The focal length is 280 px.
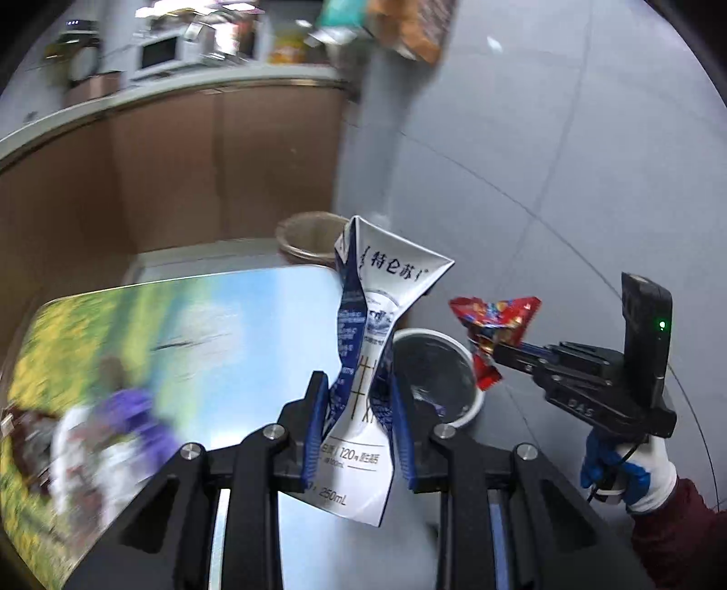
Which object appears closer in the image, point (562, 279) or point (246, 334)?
point (246, 334)

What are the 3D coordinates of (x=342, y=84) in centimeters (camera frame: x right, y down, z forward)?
(-6.0, -77.2, 74.6)

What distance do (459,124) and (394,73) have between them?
0.326 m

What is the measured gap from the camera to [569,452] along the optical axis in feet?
1.077

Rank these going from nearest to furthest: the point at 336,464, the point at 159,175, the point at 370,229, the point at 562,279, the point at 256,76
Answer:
the point at 336,464, the point at 370,229, the point at 562,279, the point at 256,76, the point at 159,175

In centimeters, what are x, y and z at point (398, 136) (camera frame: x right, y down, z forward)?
(12.7, -55.0, 78.6)

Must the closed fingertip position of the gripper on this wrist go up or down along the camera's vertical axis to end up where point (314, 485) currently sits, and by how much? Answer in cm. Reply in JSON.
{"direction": "down", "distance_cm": 3.1}

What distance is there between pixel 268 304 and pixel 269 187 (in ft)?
2.616

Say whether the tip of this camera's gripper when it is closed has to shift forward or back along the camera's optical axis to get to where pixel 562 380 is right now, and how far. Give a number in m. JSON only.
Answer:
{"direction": "forward", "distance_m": 0.026}

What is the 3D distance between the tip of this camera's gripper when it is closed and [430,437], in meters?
0.060

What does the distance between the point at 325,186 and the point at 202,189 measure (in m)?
0.489

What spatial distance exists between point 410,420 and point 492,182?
537mm

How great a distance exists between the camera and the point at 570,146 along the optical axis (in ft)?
0.924

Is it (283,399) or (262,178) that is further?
(262,178)

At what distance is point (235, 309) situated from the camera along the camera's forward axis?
1.084ft

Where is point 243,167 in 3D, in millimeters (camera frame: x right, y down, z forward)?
(-425, -505, 871)

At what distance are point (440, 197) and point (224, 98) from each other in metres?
0.780

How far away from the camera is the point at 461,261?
2.001 ft

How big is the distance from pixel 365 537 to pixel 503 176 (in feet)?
1.900

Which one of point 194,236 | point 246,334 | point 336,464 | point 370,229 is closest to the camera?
point 336,464

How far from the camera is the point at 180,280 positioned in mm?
352

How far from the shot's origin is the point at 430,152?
0.653 meters

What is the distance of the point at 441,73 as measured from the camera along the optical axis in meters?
0.513

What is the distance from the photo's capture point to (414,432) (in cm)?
7.9

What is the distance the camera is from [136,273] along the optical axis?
0.924 metres

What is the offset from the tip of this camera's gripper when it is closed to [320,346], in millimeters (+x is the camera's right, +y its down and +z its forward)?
(-45, 12, 181)

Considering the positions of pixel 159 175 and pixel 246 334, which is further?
pixel 159 175
